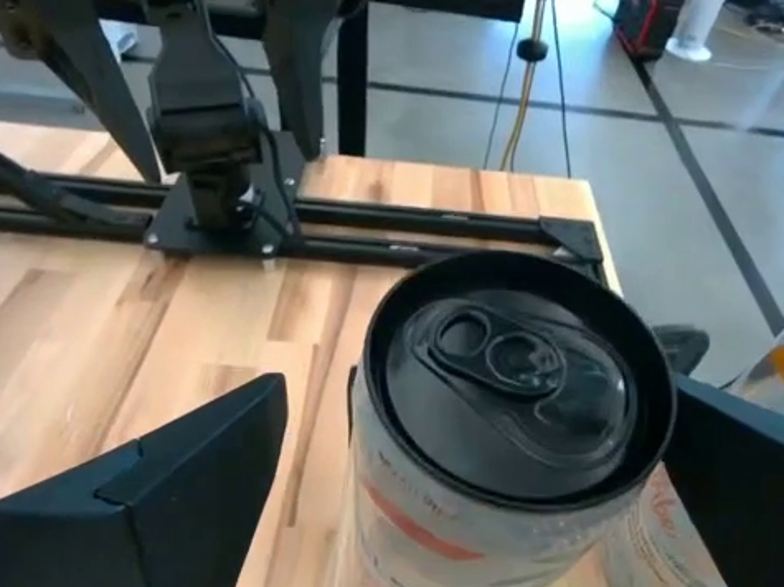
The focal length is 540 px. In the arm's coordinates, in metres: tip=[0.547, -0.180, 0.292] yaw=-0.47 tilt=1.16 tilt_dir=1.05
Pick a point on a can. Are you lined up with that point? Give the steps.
Can: pixel (502, 356)
Spot straight below the gripper: (475, 391)
Offset right in the picture ≈ 0.002 m
Offset up in the picture ≈ -0.004 m
Picture right, in the arm's axes = (cos(yaw), sin(yaw)) = (cos(-0.47), sin(-0.47)) = (0.892, -0.453)
Picture up, in the arm's axes = (-sin(yaw), cos(yaw)) = (0.453, 0.892)
Move = offset right × picture right + offset up × picture up = 0.002 × (0.892, -0.453) + (-0.004) × (0.453, 0.892) = (0.000, -0.004) m
Target = tip + move = (0.547, -0.180) + (0.000, -0.004) = (0.547, -0.184) m
Length of the move = √(0.000² + (-0.004)²) = 0.004 m
Lined up (within 0.02 m)? 0.004 < 0.02, so yes
